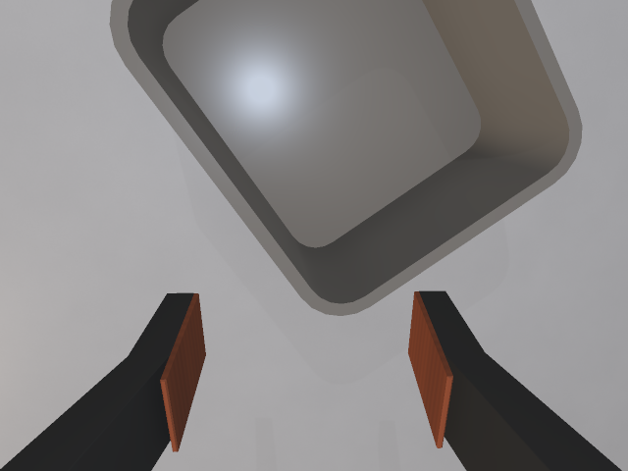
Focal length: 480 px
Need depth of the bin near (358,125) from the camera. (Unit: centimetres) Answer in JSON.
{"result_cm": 24.5}

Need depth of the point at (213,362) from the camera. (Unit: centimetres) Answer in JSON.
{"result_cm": 27.6}

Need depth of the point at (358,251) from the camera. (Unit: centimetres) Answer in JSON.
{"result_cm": 23.2}

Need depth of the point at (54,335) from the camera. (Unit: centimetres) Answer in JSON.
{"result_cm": 25.7}

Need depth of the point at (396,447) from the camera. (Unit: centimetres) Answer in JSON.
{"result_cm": 31.3}

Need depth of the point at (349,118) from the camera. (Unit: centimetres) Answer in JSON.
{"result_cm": 24.4}

